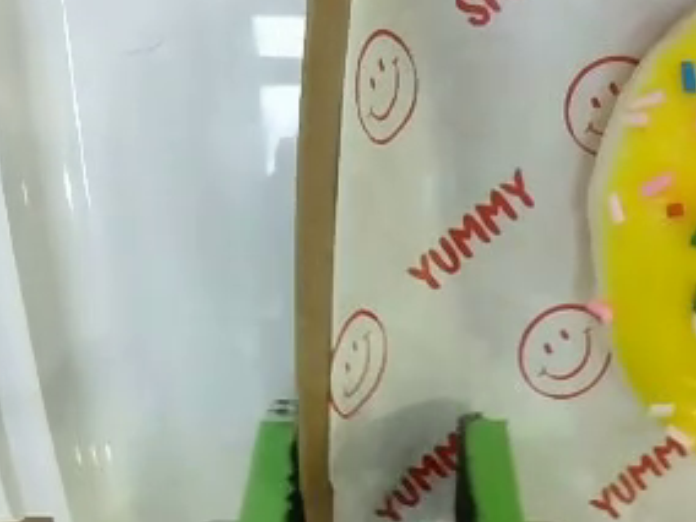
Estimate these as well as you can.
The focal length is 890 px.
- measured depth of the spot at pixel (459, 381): 15.9 centimeters.
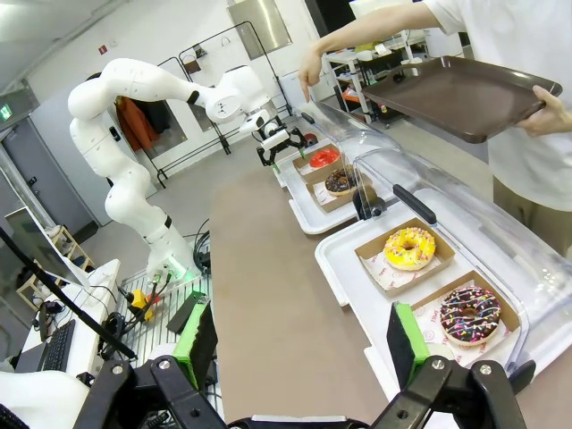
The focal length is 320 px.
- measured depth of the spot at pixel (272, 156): 90.6 centimeters.
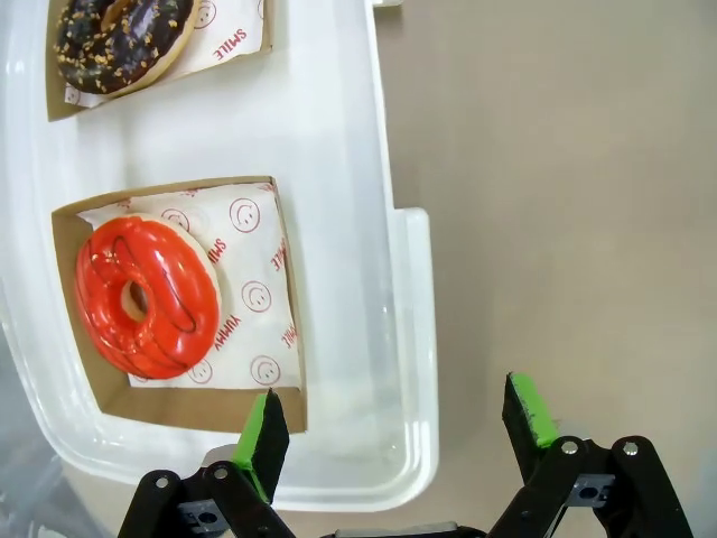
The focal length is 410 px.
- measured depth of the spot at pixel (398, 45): 18.6 centimeters.
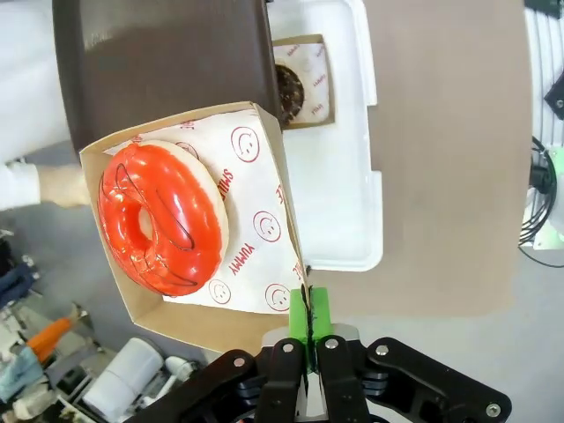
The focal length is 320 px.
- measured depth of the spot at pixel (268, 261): 18.5 centimeters.
